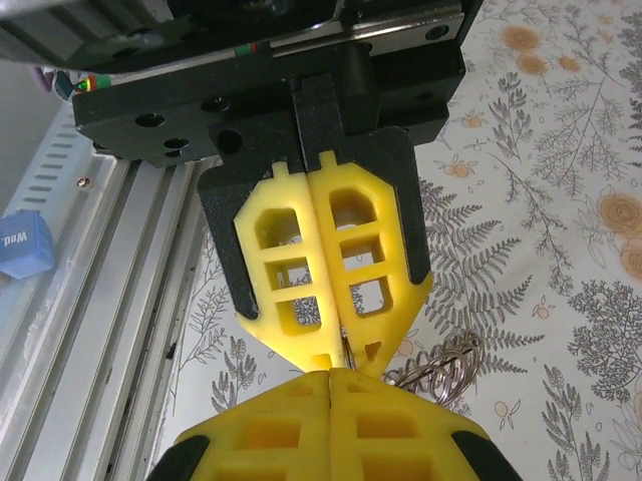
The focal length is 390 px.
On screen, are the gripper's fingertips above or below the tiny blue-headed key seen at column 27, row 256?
below
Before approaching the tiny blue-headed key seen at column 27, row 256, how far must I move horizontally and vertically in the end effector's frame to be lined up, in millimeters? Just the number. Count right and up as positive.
-192, -44
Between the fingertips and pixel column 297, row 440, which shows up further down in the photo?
pixel column 297, row 440
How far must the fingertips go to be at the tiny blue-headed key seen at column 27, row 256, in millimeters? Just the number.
250
